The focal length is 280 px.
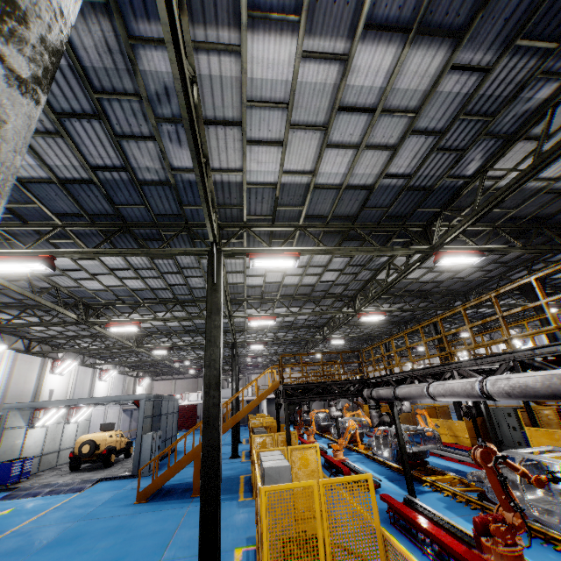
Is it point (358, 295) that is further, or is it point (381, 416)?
point (358, 295)

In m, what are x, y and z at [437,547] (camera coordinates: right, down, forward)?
(3.74, 6.35, 6.68)

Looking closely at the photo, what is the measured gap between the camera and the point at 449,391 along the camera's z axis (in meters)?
7.15

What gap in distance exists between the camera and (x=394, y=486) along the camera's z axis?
11.3 m

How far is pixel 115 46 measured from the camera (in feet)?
15.3

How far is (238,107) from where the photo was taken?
5.78 m

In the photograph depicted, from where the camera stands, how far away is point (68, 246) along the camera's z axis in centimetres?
1009

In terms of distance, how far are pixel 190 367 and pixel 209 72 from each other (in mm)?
35714

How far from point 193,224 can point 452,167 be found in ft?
25.9

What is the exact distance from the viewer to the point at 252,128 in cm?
625

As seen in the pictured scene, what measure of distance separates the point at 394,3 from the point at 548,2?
2.55 meters

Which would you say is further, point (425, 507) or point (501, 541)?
point (425, 507)

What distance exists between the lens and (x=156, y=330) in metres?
21.7

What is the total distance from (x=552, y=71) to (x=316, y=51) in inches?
190

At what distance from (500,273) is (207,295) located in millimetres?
16355

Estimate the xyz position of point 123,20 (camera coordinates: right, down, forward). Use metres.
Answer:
(-2.44, -4.03, 4.35)

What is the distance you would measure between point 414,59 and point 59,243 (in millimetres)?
11578

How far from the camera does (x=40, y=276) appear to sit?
11688 millimetres

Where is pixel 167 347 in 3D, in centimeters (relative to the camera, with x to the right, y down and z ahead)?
(-888, 529, 2211)

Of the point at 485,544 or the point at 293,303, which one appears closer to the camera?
the point at 485,544

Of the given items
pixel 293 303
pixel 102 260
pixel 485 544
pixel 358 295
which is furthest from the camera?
pixel 293 303

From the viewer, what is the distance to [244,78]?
17.1ft

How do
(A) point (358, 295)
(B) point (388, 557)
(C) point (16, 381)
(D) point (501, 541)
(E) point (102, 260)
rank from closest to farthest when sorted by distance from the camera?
(B) point (388, 557) → (D) point (501, 541) → (E) point (102, 260) → (A) point (358, 295) → (C) point (16, 381)
